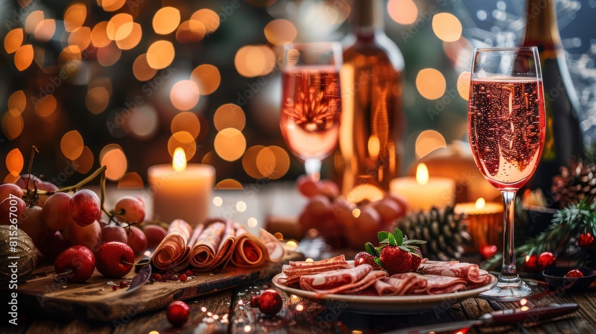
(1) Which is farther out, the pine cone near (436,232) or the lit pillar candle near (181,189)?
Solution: the lit pillar candle
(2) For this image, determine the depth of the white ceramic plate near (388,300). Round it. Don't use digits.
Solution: twenty-seven inches
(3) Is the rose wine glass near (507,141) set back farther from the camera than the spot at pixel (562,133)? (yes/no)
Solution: no
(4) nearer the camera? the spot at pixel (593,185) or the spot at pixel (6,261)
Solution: the spot at pixel (6,261)
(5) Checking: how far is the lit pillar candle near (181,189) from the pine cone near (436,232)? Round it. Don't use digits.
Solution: thirteen inches
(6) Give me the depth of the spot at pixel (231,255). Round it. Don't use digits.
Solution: thirty-four inches
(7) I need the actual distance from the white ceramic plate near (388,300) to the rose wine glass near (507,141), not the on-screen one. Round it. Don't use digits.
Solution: eight inches
